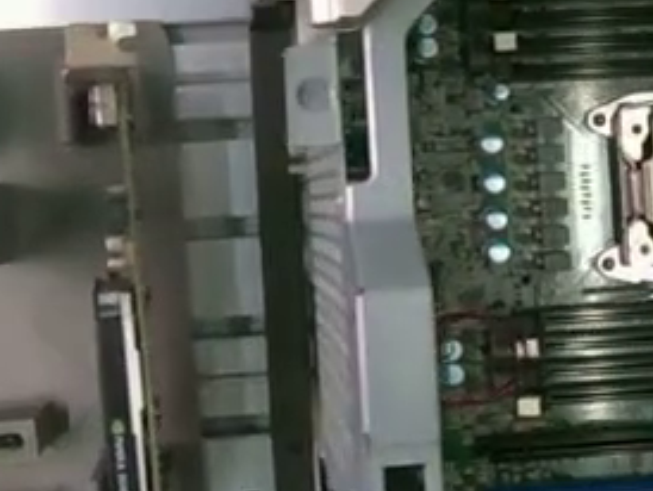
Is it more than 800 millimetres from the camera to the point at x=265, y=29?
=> no
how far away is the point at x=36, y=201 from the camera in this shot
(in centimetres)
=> about 36.3 centimetres
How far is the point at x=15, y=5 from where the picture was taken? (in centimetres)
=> about 36.5 centimetres
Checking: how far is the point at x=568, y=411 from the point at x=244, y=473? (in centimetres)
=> about 13.0 centimetres
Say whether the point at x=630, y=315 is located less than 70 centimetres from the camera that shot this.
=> yes
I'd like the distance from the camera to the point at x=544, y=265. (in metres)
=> about 0.371 metres
